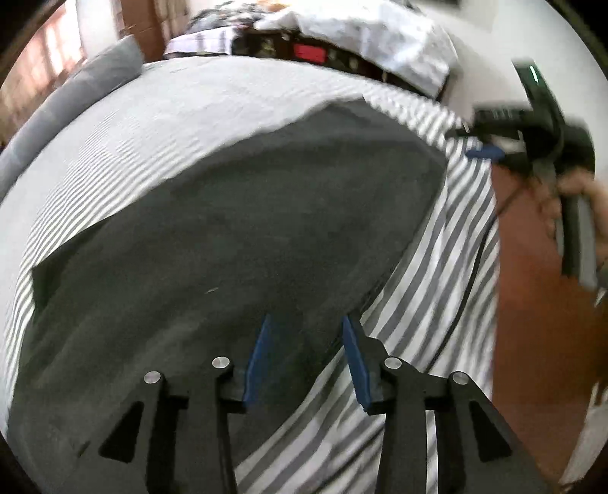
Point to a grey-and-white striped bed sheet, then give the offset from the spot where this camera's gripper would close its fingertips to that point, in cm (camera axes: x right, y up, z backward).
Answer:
(425, 288), offset (9.1, 1.0, -3.0)

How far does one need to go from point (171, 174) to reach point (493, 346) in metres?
0.34

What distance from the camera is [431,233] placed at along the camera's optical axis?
184 mm

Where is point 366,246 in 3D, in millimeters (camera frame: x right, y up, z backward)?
(44, 7, -169)

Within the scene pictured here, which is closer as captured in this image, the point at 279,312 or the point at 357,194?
the point at 279,312

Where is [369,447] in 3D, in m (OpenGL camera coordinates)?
(0.040, -0.120, -0.106)

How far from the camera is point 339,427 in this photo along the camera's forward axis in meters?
0.12

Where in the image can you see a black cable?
(467,288)

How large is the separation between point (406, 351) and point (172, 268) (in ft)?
0.57

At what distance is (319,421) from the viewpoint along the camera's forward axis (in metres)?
0.12

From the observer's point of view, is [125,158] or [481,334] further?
[125,158]

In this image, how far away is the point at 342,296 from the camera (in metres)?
0.15

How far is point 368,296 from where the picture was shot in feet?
0.50

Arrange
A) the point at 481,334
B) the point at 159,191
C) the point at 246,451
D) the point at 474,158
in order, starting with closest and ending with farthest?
the point at 246,451, the point at 481,334, the point at 159,191, the point at 474,158

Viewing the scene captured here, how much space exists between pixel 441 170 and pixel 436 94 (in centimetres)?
105.0

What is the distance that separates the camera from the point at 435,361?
133 millimetres

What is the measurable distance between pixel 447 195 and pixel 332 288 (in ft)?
0.57

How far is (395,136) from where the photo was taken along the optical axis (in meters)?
0.25

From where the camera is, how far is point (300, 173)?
0.20m
